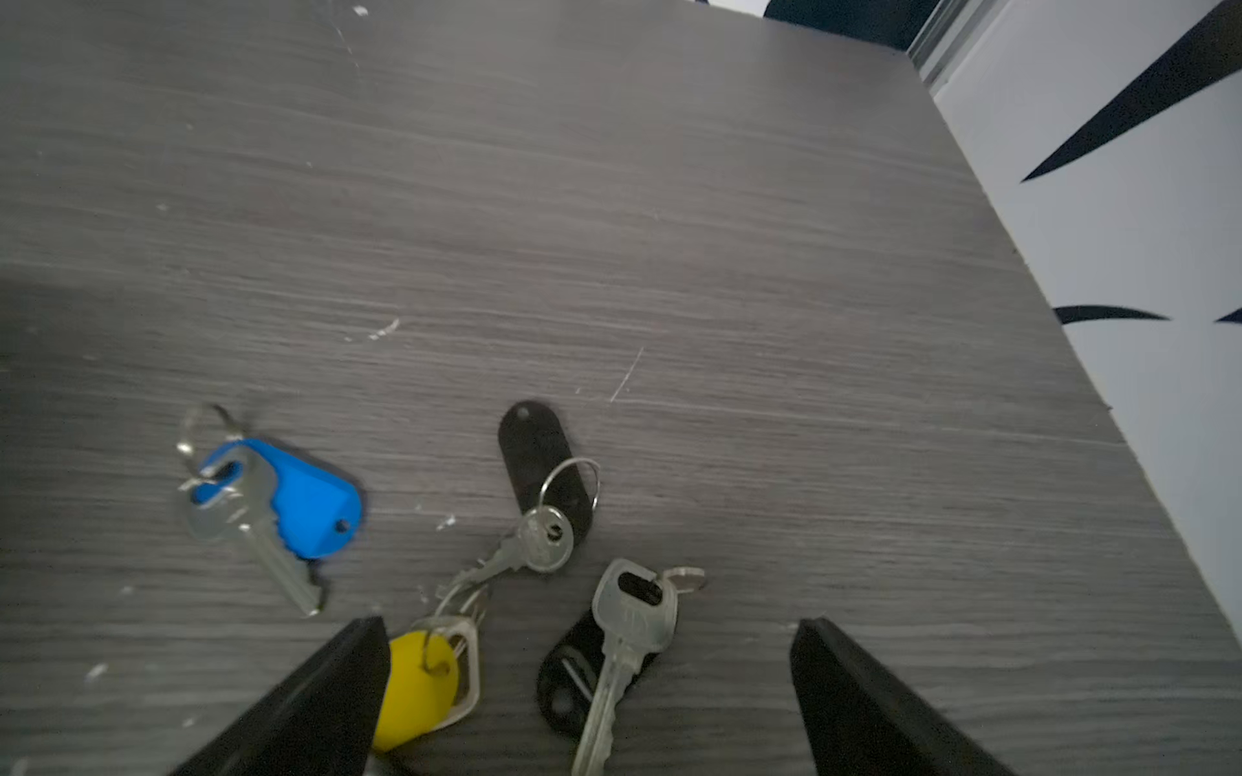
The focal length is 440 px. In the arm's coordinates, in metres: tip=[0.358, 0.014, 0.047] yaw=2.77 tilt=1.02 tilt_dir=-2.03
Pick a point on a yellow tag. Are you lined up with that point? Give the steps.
Yellow tag: at (420, 693)
Going straight down, the gripper lands at: (589, 646)
Offset right in the image ~ -0.044 m
Offset up in the image ~ -0.011 m
Image right, in the arm's axes = (cos(yaw), sin(yaw)) = (cos(2.77), sin(2.77)) = (-0.932, 0.363)
Image up, in the arm's axes = (-sin(yaw), cos(yaw)) = (-0.363, -0.932)
Move = offset right * image right + offset up * image up = -0.044 * (-0.932, 0.363) + (-0.011) * (-0.363, -0.932) = (0.045, -0.006) m
Target = tip + move = (0.358, 0.014) + (0.045, -0.006) = (0.403, 0.008) m
Distance to move = sqrt(0.045**2 + (-0.006)**2) = 0.045 m
Lined up (within 0.02 m)? 0.045 >= 0.02, so no
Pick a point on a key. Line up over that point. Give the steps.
Key: at (636, 596)
Going straight down, the gripper lands at: (589, 646)
Offset right in the image ~ 0.013 m
Offset up in the image ~ 0.013 m
Image right, in the arm's axes = (cos(yaw), sin(yaw)) = (cos(2.77), sin(2.77)) = (-0.932, 0.363)
Image up, in the arm's axes = (-sin(yaw), cos(yaw)) = (-0.363, -0.932)
Move = offset right * image right + offset up * image up = 0.013 * (-0.932, 0.363) + 0.013 * (-0.363, -0.932) = (-0.017, -0.007) m
Target = tip + move = (0.358, 0.014) + (-0.017, -0.007) = (0.341, 0.007) m
Distance to move = sqrt((-0.017)**2 + (-0.007)**2) = 0.018 m
Already lined up (within 0.02 m)? 0.018 < 0.02, so yes
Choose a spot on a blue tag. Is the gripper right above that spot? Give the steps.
Blue tag: at (316, 502)
Going straight down, the gripper lands at: (589, 646)
Offset right in the image ~ -0.084 m
Offset up in the image ~ 0.035 m
Image right, in the arm's axes = (cos(yaw), sin(yaw)) = (cos(2.77), sin(2.77)) = (-0.932, 0.363)
Image up, in the arm's axes = (-sin(yaw), cos(yaw)) = (-0.363, -0.932)
Move = offset right * image right + offset up * image up = -0.084 * (-0.932, 0.363) + 0.035 * (-0.363, -0.932) = (0.066, -0.063) m
Target = tip + move = (0.358, 0.014) + (0.066, -0.063) = (0.424, -0.049) m
Distance to move = sqrt(0.066**2 + (-0.063)**2) = 0.091 m
Lined up (within 0.02 m)? 0.091 >= 0.02, so no
